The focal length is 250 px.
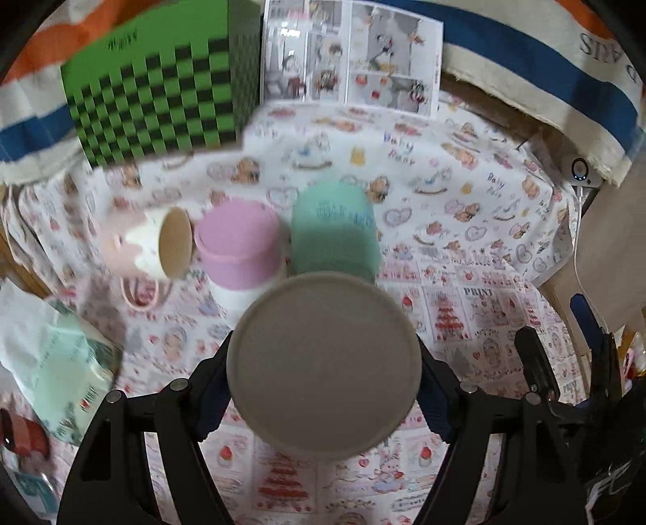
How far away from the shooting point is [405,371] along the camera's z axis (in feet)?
0.28

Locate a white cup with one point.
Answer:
(324, 366)

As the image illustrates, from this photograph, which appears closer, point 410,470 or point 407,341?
point 407,341

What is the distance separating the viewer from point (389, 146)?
20.3cm

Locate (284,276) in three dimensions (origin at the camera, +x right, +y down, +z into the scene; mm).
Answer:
(-32, 6, 208)

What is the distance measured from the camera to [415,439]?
0.573ft

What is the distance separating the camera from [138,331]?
0.693 feet

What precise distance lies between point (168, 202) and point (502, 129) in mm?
482

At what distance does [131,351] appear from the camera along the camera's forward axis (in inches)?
7.73

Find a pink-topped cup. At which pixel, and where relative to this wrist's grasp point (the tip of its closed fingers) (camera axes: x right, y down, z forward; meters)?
(238,250), offset (-0.054, -0.047, 0.025)

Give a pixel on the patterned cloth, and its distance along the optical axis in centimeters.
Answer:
(464, 323), 25.5 centimeters

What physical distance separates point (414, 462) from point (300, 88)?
1.320 ft

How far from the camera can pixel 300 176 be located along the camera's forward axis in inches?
9.12

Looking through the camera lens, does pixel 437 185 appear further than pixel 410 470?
Yes

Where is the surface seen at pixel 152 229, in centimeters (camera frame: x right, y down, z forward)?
(-16.3, -3.9, 19.7)

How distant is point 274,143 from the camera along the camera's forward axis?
198 millimetres

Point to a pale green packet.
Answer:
[61, 364]

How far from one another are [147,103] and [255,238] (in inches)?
5.91

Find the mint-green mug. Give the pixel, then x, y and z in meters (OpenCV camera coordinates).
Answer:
(335, 230), at (0.012, -0.033, 0.206)

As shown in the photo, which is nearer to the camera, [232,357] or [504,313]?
[232,357]

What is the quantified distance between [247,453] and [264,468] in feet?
0.06

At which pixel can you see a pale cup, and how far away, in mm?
(158, 246), 198 mm

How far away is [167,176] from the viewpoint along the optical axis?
20.3cm
